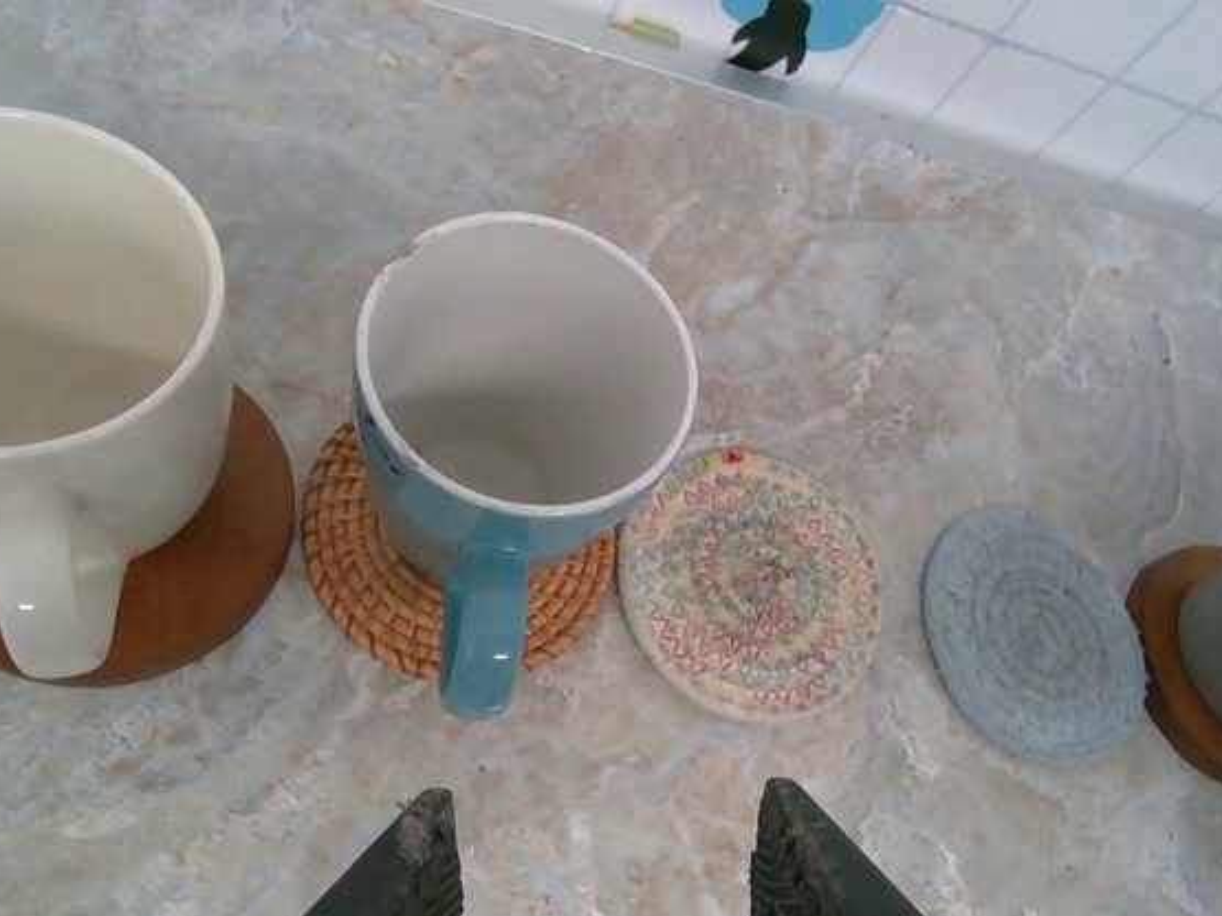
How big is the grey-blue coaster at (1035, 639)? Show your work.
Actual size ≈ 11.0 cm
Edges: (966, 513), (1091, 763)
Size in pixels = √((1091 − 966)² + (763 − 513)²) = 280 px
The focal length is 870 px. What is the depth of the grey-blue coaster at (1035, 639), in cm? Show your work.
Depth = focal length × actual size ÷ size in pixels = 870 × 11.0 ÷ 280 = 34.2 cm
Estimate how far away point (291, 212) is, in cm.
32.5
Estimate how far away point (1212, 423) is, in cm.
44.7
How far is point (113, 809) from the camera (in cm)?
23.9
